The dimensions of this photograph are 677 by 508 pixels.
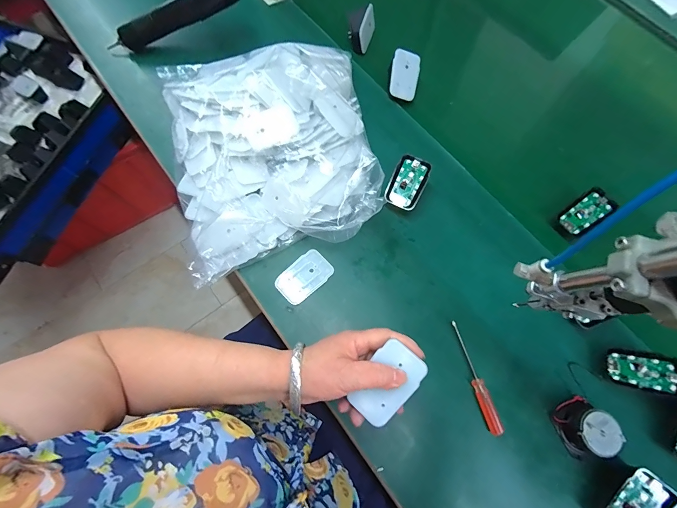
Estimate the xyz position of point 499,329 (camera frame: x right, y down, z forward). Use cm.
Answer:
(19.7, 9.3, 39.1)

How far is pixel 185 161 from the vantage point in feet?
1.42

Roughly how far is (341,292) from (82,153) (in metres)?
0.75

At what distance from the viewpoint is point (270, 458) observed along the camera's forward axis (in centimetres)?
28.2

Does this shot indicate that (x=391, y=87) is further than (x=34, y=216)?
No

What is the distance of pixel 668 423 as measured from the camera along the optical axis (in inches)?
13.96

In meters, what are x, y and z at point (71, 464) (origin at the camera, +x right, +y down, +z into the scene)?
(-0.153, 0.120, 0.183)

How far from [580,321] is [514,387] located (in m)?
0.12

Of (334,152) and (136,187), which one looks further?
(136,187)

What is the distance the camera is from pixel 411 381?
28.6 centimetres

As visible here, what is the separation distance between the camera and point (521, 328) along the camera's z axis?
0.39 meters

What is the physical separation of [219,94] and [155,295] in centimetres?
93.1

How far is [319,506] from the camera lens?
11.53 inches

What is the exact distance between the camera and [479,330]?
1.280ft

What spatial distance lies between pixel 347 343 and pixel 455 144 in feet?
4.09

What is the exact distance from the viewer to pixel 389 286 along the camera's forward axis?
41.2 centimetres

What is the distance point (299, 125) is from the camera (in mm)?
426

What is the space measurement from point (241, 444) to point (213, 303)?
934 mm

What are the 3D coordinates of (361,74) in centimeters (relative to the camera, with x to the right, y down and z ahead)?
(3.6, -28.7, 51.2)

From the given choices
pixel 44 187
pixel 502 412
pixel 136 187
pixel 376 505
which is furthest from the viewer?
pixel 136 187

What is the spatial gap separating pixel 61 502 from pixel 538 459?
421mm

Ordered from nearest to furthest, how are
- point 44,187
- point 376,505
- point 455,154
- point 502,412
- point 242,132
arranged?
point 502,412 → point 242,132 → point 376,505 → point 44,187 → point 455,154

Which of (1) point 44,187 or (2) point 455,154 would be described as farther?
(2) point 455,154
